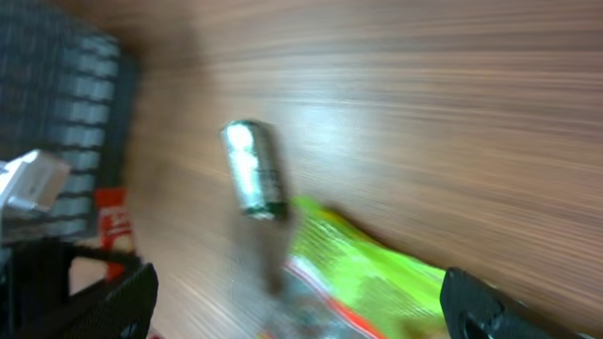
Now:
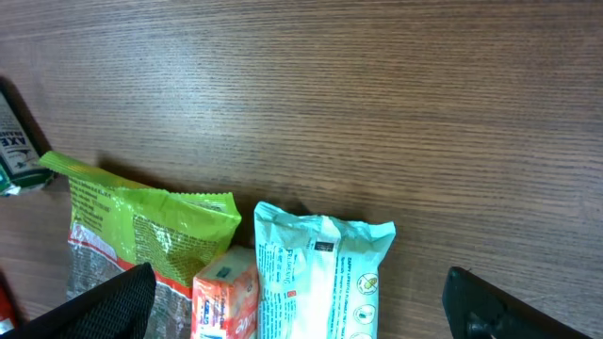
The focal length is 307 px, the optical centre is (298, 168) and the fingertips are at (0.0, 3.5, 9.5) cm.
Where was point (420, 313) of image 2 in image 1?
out of view
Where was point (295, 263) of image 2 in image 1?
out of view
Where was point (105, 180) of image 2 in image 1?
[344, 230]
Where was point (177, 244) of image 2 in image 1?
[404, 309]
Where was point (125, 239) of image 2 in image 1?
[348, 285]
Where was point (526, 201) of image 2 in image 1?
out of view
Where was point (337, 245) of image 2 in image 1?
out of view
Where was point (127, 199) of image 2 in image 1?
[363, 253]
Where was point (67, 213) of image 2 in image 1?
[286, 243]
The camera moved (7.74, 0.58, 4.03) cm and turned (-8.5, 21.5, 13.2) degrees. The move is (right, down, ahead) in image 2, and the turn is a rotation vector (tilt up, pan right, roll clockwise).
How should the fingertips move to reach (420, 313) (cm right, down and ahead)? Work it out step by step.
In image 1: out of view, so can't triangulate
Depth ≈ 18.8 cm
Right of the camera = (x - centre x) × depth / focal length = (420 - 298) × 18.8 / 307 = 7.5 cm
Down from the camera = (y - centre y) × depth / focal length = (313 - 168) × 18.8 / 307 = 8.9 cm
Offset = (right, down, depth) - fingertips = (7.5, 8.9, 18.8) - (0.0, 3.5, 9.5) = (7.5, 5.4, 9.3) cm
Is that point where the fingertips would close? no
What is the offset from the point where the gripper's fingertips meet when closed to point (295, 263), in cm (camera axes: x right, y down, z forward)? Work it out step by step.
In image 1: out of view, so can't triangulate
Depth ≈ 16.7 cm
Right of the camera = (x - centre x) × depth / focal length = (295 - 298) × 16.7 / 307 = -0.2 cm
Down from the camera = (y - centre y) × depth / focal length = (263 - 168) × 16.7 / 307 = 5.2 cm
Offset = (right, down, depth) - fingertips = (-0.2, 5.2, 16.7) - (0.0, 3.5, 9.5) = (-0.2, 1.7, 7.2) cm
Is that point where the fingertips would close? no
